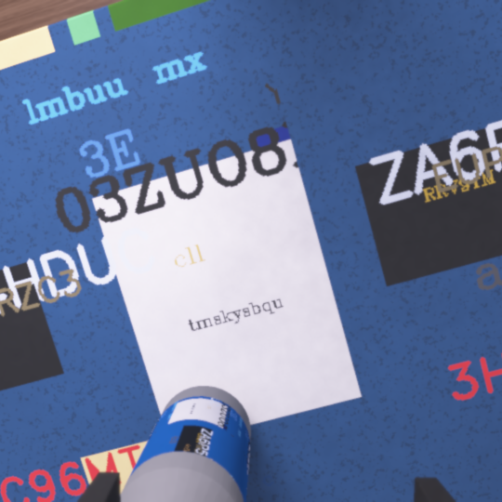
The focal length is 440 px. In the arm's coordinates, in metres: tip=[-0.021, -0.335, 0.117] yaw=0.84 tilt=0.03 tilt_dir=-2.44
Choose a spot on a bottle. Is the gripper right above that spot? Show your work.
Bottle: at (194, 451)
Where the gripper would land: (267, 335)
Offset right in the picture ~ -0.032 m
Offset up in the picture ~ -0.032 m
Picture right, in the arm's axes = (cos(yaw), sin(yaw)) = (cos(0.84), sin(0.84)) = (0.667, 0.745)
Picture up, in the arm's axes = (-sin(yaw), cos(yaw)) = (-0.745, 0.667)
Move = offset right * picture right + offset up * picture up = -0.032 * (0.667, 0.745) + (-0.032) * (-0.745, 0.667) = (0.002, -0.045) m
Target = tip + move = (-0.021, -0.335) + (0.002, -0.045) = (-0.019, -0.380) m
Length of the move = sqrt(0.002**2 + (-0.045)**2) = 0.045 m
Lined up (within 0.02 m)? 0.045 >= 0.02, so no
